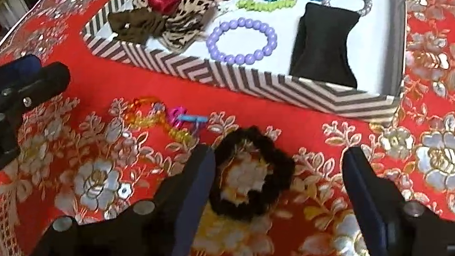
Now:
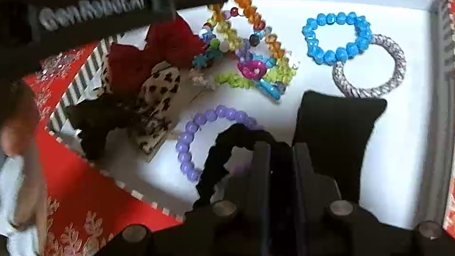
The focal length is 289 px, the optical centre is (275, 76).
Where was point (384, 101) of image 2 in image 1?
[358, 16]
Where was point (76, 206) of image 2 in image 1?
[100, 97]
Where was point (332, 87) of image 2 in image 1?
hidden
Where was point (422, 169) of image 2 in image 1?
[385, 58]
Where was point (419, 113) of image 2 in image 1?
[381, 29]
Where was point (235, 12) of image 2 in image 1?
out of view
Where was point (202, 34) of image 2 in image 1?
out of view
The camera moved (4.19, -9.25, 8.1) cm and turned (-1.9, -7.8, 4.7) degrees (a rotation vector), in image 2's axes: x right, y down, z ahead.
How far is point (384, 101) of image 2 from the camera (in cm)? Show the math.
Same point in image 1: (358, 16)
Lens distortion: too large to triangulate
Depth by eye ≈ 16.8 cm
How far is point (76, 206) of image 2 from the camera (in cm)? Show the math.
Same point in image 1: (100, 97)
Lens distortion: too large to triangulate
Depth by eye ≈ 19.8 cm
